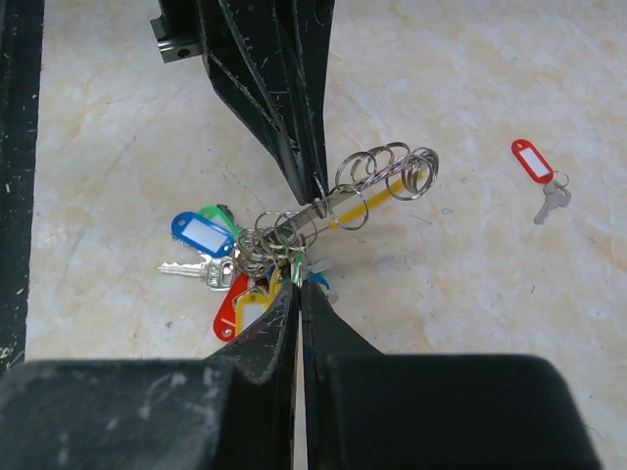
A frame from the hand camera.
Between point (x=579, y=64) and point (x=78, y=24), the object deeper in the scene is point (x=579, y=64).
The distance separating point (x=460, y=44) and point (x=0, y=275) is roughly 459 mm.
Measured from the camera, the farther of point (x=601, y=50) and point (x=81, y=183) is point (x=601, y=50).
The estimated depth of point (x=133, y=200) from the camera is 281 mm.
